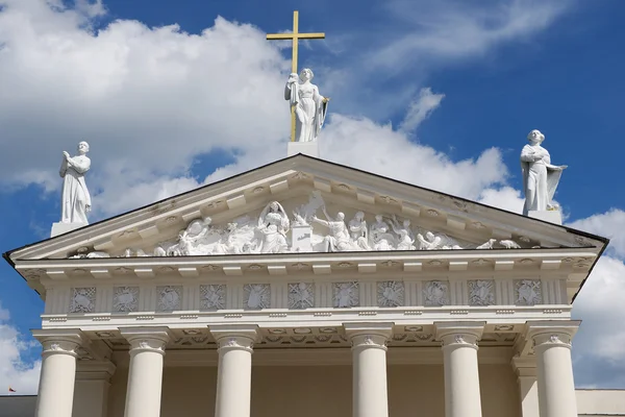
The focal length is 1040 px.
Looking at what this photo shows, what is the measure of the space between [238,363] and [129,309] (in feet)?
10.3

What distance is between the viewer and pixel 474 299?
25.1 meters

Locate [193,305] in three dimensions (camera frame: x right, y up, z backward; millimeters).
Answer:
(-2946, -2406, -25625)

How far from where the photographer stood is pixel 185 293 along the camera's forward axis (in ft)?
84.6

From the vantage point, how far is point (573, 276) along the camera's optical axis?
25.6m

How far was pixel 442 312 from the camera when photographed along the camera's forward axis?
25.0 metres

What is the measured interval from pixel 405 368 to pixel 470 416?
4894mm

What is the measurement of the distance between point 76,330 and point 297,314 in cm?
545

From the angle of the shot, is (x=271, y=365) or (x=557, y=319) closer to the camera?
(x=557, y=319)

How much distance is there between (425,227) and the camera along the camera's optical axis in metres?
26.0

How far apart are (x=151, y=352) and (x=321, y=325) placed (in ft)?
13.7

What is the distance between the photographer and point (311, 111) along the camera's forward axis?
27875mm

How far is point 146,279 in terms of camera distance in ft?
85.0

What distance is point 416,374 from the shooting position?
93.5ft

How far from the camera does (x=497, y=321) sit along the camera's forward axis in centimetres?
2478

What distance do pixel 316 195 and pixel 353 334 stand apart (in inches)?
152

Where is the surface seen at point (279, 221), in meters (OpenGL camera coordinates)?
(-0.83, -0.33, -26.27)

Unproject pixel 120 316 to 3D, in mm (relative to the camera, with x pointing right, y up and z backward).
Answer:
(-4750, -2665, -25641)

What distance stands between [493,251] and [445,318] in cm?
197
